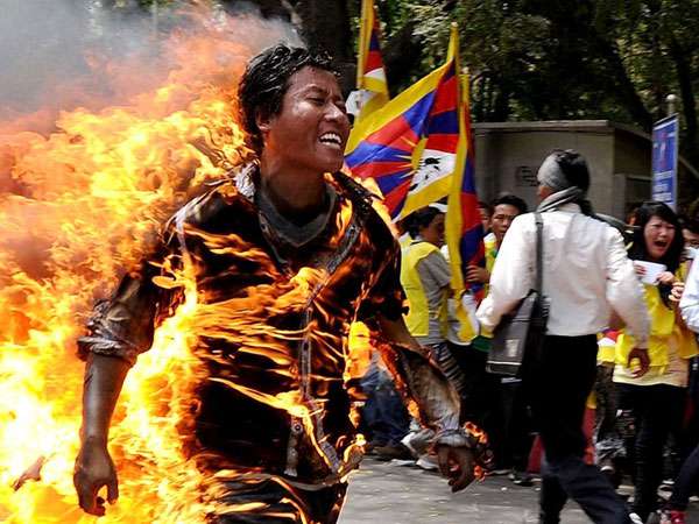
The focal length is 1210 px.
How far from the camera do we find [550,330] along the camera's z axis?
17.9 ft

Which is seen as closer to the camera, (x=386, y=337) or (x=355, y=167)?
(x=386, y=337)

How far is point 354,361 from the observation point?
11.4 ft

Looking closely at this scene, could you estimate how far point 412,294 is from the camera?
26.4 ft

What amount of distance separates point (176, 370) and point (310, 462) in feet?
1.36

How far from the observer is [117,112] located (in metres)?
3.60

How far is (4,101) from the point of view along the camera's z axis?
4199mm

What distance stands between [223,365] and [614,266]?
9.70 ft

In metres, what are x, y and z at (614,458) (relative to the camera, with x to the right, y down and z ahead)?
(1.65, 1.22, 7.53)

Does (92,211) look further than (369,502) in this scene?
No

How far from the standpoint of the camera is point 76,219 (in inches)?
137

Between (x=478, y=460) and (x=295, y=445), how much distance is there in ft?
1.97

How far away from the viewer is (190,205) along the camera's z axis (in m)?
2.97

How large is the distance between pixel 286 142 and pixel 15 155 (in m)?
1.21

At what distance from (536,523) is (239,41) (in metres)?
3.69

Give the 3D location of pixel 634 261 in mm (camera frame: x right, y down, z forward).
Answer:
(1571, -3, 6652)

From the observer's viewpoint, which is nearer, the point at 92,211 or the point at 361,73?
the point at 92,211

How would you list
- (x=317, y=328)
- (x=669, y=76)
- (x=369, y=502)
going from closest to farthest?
(x=317, y=328) → (x=369, y=502) → (x=669, y=76)

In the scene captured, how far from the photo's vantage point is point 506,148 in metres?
12.6

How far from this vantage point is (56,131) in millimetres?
3834

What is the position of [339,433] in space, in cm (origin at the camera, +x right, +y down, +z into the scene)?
(-3, 44, 309)

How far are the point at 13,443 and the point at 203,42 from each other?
141cm

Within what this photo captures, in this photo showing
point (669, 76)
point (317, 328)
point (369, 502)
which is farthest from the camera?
point (669, 76)
